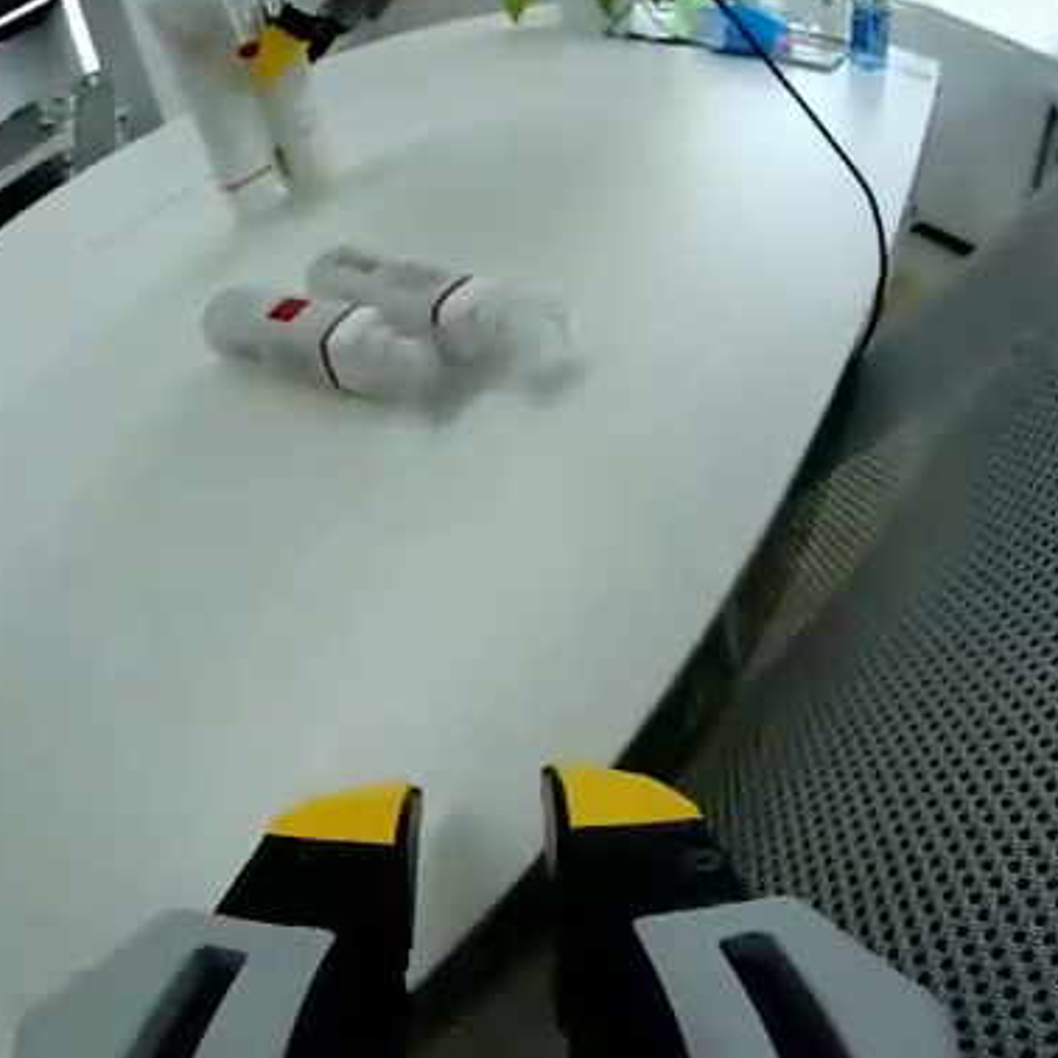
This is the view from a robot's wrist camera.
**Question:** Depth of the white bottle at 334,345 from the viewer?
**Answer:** ~20.4 cm

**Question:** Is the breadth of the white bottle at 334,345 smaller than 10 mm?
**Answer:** no

